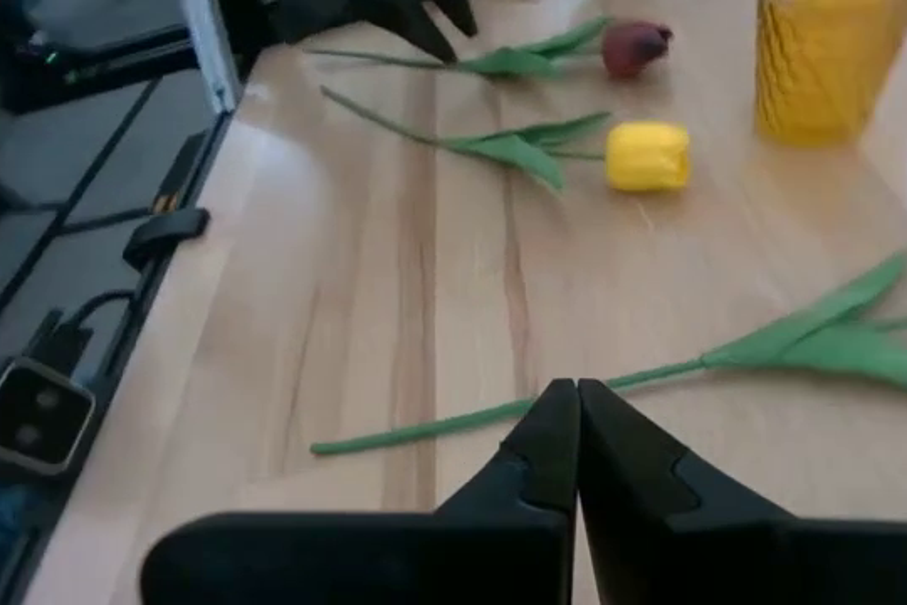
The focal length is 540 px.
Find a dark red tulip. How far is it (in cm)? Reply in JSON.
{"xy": [635, 39], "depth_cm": 34.4}
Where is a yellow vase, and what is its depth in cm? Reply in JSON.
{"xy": [830, 41], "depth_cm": 24.9}
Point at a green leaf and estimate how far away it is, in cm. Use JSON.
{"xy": [561, 44], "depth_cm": 38.5}
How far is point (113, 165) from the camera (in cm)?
223.4
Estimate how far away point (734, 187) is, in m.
0.287
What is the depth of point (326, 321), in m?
0.291
